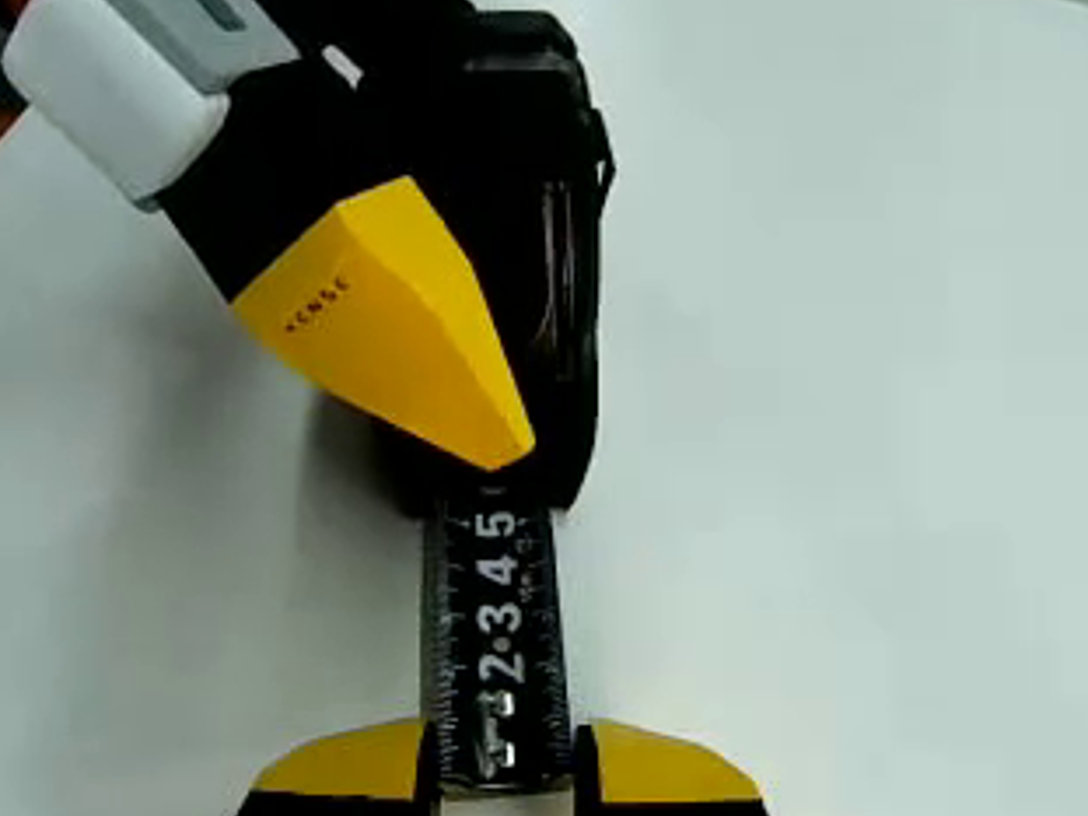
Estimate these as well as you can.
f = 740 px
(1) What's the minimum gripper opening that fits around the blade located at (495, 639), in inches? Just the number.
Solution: 0.8
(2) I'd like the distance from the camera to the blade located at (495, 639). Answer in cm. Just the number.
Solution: 12.0
